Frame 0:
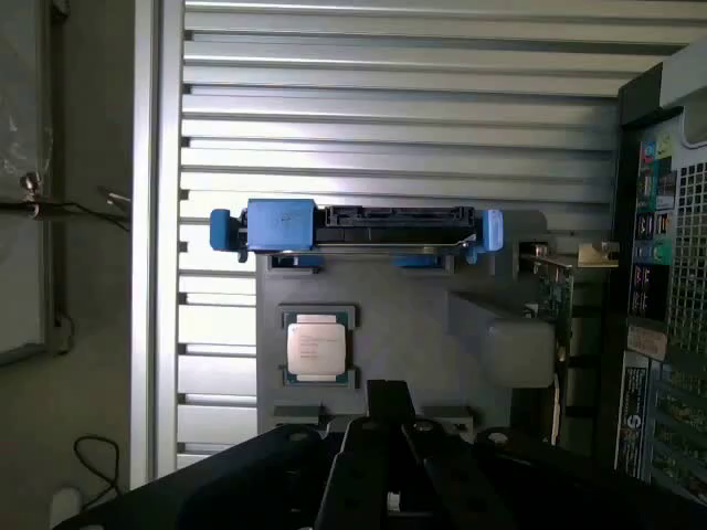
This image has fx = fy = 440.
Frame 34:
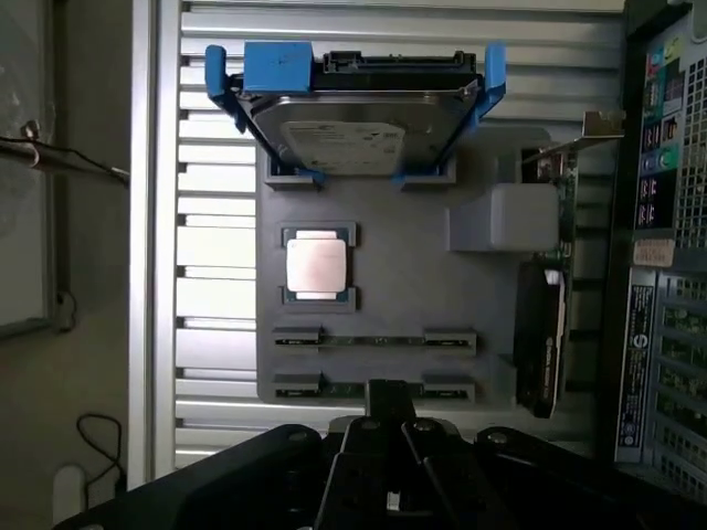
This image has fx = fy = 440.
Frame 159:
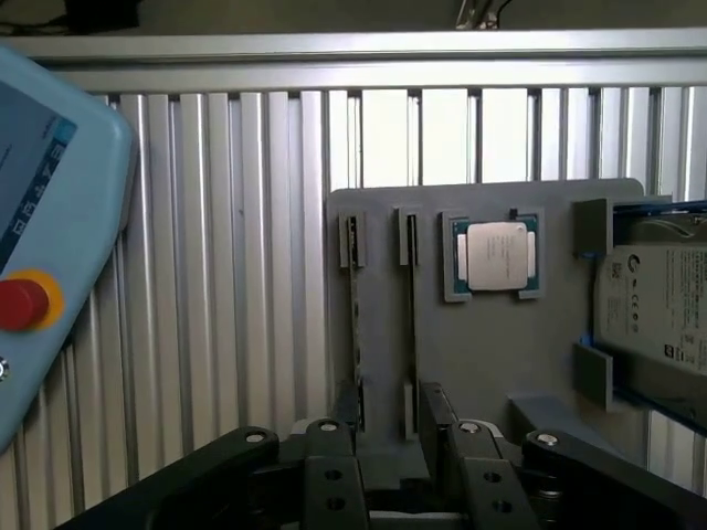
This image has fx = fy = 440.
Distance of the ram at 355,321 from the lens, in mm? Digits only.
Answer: 276
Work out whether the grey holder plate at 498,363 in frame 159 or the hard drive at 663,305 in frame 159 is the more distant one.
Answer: grey holder plate
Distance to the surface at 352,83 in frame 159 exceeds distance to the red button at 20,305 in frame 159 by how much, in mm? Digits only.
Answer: 44
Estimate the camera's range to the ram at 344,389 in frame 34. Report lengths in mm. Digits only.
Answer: 328
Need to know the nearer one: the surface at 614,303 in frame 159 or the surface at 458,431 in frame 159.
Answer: surface at 458,431 in frame 159
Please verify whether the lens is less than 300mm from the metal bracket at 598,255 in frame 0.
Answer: Yes.
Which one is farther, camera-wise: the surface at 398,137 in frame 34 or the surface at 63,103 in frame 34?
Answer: surface at 63,103 in frame 34
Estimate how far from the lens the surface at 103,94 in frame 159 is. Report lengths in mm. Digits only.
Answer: 290
